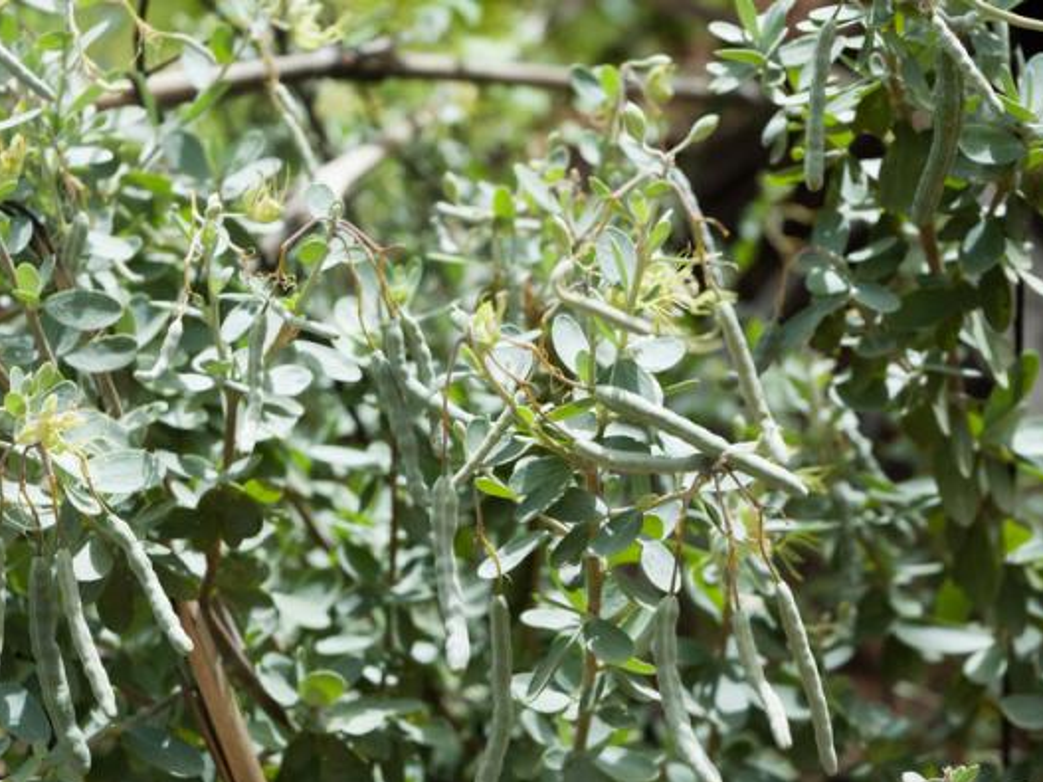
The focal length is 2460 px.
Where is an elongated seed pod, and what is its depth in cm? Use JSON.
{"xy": [52, 662], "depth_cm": 51.6}
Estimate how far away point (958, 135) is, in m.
0.534
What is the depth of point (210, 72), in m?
0.632
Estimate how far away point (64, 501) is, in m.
0.517
